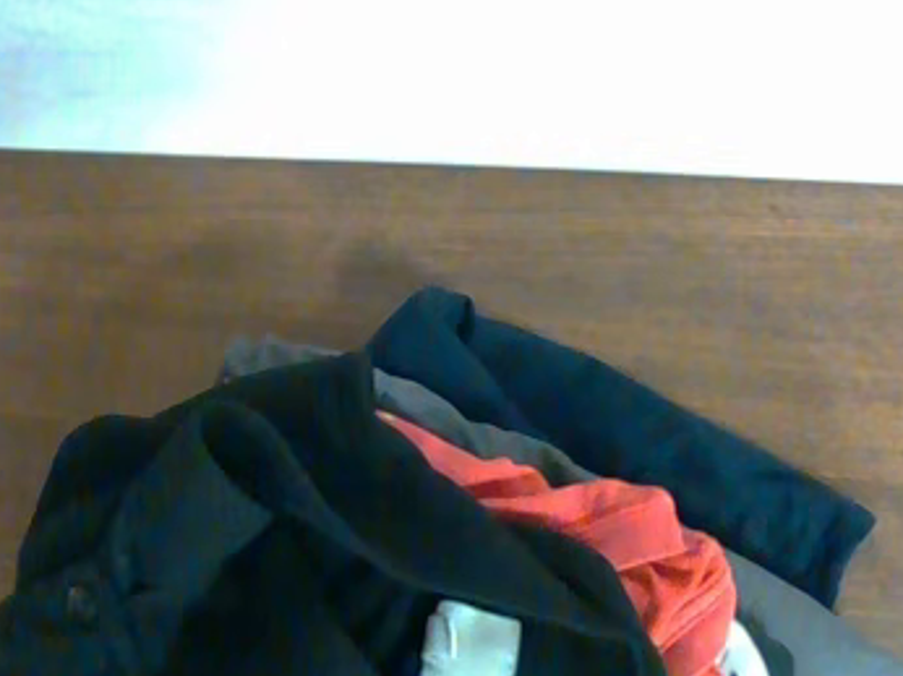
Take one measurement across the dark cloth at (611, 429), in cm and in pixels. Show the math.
Actual size ≈ 22.9 cm
Edges: (395, 316), (850, 555)
Size in the image = √((850 - 395)² + (555 - 316)²) = 514 px
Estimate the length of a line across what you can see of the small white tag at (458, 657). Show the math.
Actual size ≈ 2.5 cm
Edges: (424, 651), (514, 668)
Size in the image = √((514 - 424)² + (668 - 651)²) = 92 px
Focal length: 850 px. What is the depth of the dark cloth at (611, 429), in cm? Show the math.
Distance = focal length · actual size / size in the image = 850 · 22.9 / 514 = 37.9 cm
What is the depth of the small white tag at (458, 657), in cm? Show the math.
Distance = focal length · actual size / size in the image = 850 · 2.5 / 92 = 23.1 cm
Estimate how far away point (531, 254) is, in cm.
42.2
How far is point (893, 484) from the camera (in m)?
0.385
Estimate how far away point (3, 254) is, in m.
0.447
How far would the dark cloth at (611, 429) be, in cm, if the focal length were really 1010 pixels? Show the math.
Distance = focal length · actual size / size in the image = 1010 · 22.9 / 514 = 45.0 cm
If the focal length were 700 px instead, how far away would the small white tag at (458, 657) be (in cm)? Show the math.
Distance = focal length · actual size / size in the image = 700 · 2.5 / 92 = 19.0 cm
